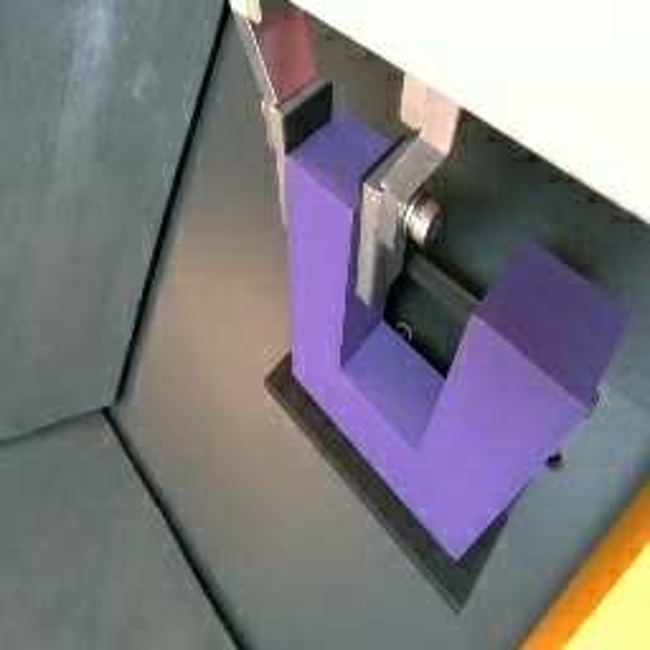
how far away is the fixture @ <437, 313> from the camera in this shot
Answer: Its depth is about 19.1 centimetres.
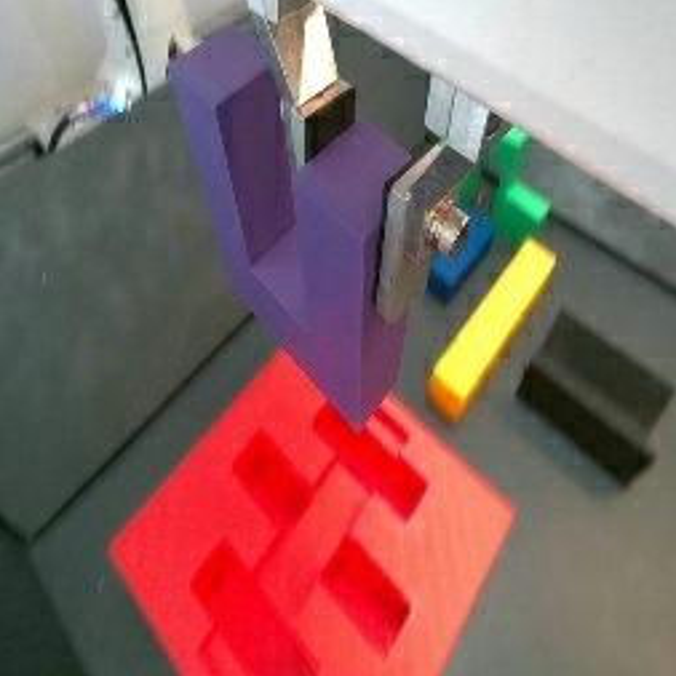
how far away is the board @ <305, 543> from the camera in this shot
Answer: Its depth is about 33.4 centimetres.
